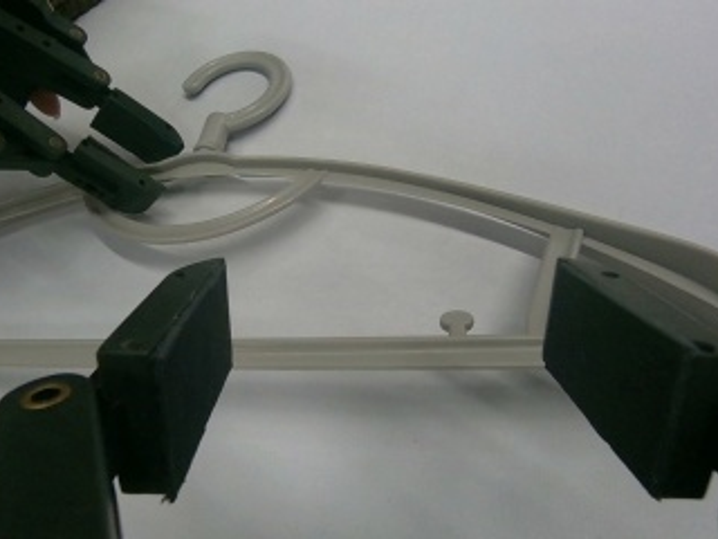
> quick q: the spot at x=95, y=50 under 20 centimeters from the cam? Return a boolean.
False
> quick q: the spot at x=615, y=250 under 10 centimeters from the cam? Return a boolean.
False
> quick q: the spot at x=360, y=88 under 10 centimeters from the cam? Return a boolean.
False
